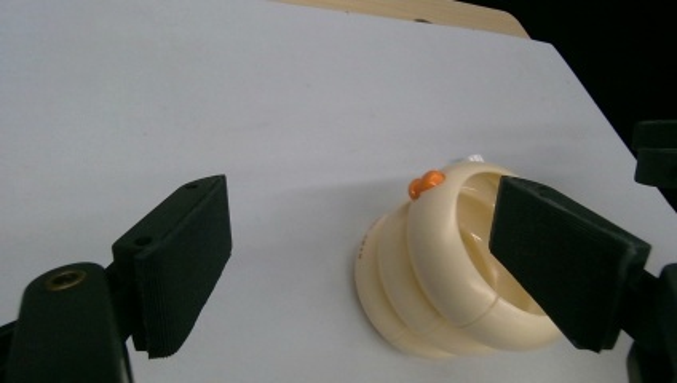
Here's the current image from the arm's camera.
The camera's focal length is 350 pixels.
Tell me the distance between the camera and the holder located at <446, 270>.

~15.9 cm.

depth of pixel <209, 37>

~29.0 cm.

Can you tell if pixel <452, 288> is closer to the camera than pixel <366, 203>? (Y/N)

Y.

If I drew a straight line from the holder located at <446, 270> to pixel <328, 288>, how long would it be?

~9.5 cm.

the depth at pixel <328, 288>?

~23.1 cm.

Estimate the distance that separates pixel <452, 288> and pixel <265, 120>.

~18.8 cm.

